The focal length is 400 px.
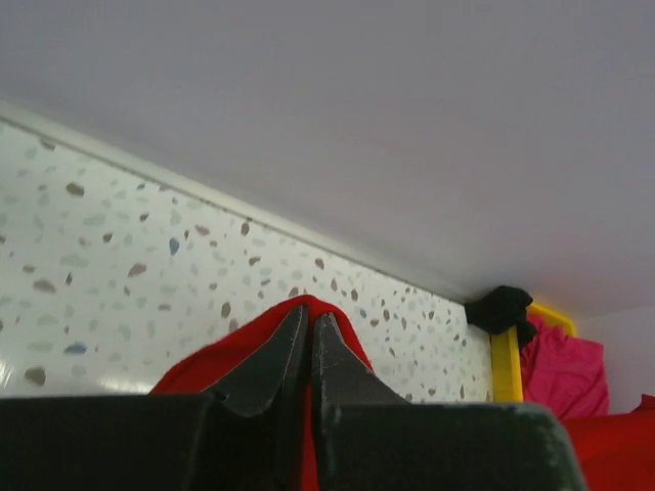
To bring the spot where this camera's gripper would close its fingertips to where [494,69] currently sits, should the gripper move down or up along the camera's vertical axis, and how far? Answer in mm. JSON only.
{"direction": "up", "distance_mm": 184}

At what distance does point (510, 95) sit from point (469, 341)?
20.46 inches

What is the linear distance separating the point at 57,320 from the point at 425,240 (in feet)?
1.646

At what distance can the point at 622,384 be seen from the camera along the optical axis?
794 mm

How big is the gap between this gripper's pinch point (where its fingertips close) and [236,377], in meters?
0.067

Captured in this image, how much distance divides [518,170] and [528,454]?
496 millimetres

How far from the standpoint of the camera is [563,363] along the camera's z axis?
761 millimetres

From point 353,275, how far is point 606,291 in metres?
0.501

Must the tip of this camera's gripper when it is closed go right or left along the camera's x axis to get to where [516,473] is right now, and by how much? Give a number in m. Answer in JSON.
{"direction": "right", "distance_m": 0.022}

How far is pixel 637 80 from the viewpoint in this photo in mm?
347

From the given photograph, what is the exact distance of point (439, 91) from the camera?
38.0 centimetres

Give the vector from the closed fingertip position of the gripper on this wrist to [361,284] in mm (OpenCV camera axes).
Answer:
(53, 35, 507)

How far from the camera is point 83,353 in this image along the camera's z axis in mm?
407

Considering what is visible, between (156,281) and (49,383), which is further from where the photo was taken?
(156,281)

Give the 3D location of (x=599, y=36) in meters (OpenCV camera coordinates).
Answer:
(0.212, -0.170, 0.316)

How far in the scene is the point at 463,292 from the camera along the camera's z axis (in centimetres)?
79.8

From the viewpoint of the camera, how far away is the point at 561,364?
759 millimetres

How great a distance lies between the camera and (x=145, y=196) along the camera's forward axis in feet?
1.622

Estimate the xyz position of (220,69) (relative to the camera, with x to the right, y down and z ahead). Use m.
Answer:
(-0.109, -0.173, 0.381)

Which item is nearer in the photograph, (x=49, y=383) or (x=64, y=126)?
(x=49, y=383)

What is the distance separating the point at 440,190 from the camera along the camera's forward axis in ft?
1.708

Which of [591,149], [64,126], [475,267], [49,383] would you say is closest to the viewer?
[49,383]

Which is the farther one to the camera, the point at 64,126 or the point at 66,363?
the point at 64,126

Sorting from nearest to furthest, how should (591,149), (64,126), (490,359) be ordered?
(591,149) → (64,126) → (490,359)

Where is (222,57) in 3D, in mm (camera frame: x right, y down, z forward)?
(-104, -179, 370)

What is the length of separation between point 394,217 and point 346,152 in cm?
15.4

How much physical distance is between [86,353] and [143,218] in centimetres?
16.6
